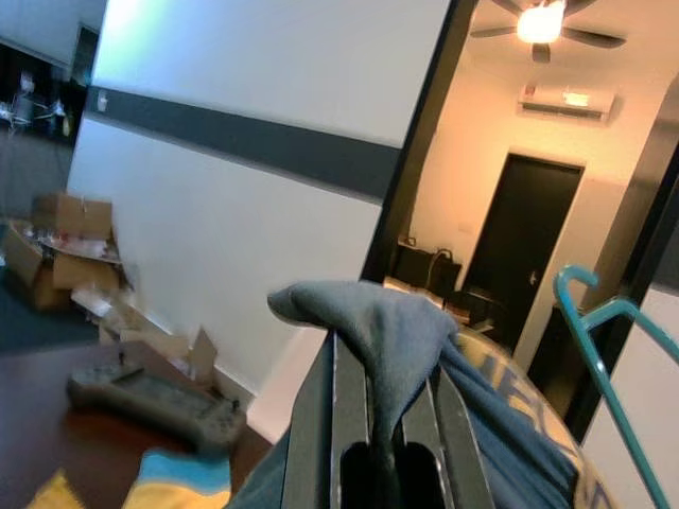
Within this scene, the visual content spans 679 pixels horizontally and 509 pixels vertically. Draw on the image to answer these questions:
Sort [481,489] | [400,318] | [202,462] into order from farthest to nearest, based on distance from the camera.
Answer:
[202,462]
[400,318]
[481,489]

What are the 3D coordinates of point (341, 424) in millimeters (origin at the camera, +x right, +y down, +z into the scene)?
(1, 28, 72)

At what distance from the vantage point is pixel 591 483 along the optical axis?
0.398ft

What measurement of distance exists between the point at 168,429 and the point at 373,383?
488 mm

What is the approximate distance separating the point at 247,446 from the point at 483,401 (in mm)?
467

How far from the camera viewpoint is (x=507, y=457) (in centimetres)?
11.5

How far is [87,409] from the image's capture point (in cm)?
48.3

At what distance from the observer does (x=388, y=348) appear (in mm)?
88

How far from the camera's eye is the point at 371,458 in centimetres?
7.3

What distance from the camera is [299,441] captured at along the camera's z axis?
0.07 meters

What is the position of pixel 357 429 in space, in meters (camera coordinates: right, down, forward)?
(0.003, 0.029, 0.072)

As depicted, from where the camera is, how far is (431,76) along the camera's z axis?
4.937 feet

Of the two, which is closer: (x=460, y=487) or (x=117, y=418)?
(x=460, y=487)

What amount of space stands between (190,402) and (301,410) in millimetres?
519

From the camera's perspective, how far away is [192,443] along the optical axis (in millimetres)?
490

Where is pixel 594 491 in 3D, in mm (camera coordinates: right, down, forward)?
(76, 70, 128)

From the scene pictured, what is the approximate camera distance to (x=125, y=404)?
0.50 metres

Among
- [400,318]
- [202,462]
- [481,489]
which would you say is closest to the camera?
[481,489]

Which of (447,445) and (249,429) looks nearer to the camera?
(447,445)

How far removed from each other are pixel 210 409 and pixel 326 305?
0.49 meters

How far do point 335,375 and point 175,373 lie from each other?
58.2 centimetres

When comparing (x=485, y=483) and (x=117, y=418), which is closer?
(x=485, y=483)
